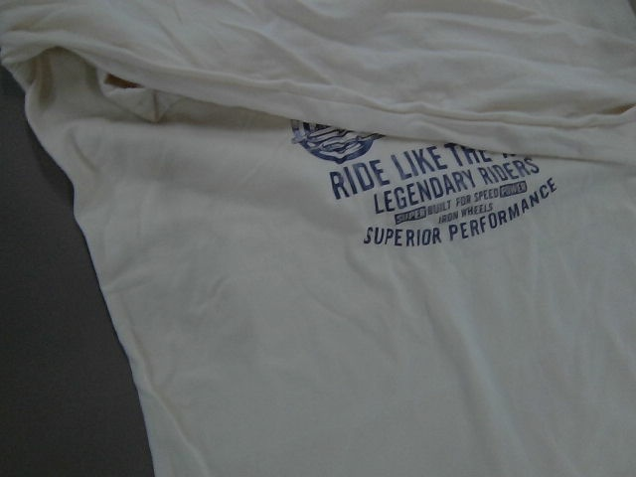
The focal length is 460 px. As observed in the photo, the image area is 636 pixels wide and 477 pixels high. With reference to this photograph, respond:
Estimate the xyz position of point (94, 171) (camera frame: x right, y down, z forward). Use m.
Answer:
(-0.117, -0.037, 0.242)

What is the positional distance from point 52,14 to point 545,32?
29.3 cm

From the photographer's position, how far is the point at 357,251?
266 mm

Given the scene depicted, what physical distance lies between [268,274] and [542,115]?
0.203 metres

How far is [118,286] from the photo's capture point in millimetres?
241

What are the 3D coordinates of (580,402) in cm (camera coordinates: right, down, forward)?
(16.8, 10.4, 29.5)

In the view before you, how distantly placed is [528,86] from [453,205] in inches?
3.78

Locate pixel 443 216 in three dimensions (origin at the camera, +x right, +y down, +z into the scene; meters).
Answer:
(0.075, -0.015, 0.277)

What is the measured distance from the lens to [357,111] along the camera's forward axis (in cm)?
27.0

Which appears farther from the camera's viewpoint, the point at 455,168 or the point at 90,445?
the point at 455,168

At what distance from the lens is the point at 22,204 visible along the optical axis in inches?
9.23

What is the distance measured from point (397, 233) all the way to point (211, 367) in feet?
0.424

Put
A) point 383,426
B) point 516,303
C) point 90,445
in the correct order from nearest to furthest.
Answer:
point 90,445
point 383,426
point 516,303

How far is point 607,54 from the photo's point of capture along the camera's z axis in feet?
1.017

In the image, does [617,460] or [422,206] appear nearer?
[422,206]

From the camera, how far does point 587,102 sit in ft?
1.001

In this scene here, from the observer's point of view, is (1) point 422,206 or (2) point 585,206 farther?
(2) point 585,206

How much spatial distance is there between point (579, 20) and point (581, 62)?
28 mm

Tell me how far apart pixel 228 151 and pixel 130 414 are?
14.8 cm

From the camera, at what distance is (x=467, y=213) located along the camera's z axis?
281 mm

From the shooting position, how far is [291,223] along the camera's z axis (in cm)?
25.8

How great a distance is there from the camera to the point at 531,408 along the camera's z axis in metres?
0.287

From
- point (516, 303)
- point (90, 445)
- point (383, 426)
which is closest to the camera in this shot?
point (90, 445)
